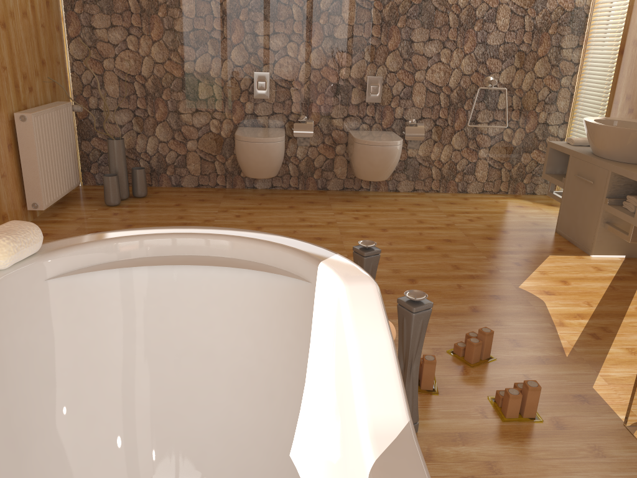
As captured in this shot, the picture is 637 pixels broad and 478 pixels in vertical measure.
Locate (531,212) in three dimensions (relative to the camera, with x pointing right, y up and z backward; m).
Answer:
(1.64, 0.20, -4.24)

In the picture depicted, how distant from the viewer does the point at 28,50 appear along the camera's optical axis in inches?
138

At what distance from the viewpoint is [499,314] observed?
2577 mm

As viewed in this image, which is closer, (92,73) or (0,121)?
(0,121)

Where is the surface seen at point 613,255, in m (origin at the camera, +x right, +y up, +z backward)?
(1.80, -0.10, -3.36)

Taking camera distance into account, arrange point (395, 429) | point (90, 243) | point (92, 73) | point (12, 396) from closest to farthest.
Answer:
point (395, 429) → point (12, 396) → point (90, 243) → point (92, 73)

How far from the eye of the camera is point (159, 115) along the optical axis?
4.30 m

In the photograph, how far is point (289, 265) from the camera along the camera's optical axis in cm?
133

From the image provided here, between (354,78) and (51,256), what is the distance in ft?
11.3

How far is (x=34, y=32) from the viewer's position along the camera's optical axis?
3585 mm

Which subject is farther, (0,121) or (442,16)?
(442,16)

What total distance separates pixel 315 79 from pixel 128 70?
138cm

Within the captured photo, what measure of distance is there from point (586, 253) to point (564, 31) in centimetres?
194

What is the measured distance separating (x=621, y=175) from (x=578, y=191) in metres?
0.35

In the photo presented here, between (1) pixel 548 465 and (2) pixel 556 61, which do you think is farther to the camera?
(2) pixel 556 61

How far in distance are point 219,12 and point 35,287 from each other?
3.38 metres

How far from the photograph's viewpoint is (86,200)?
4.08 metres

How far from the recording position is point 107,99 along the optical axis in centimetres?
424

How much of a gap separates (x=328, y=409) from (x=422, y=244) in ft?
7.72

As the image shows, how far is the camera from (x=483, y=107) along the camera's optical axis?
445cm

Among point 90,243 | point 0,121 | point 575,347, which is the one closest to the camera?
point 90,243

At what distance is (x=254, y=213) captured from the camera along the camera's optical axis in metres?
3.92

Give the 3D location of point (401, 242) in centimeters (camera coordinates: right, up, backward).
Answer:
(52, -2, -347)
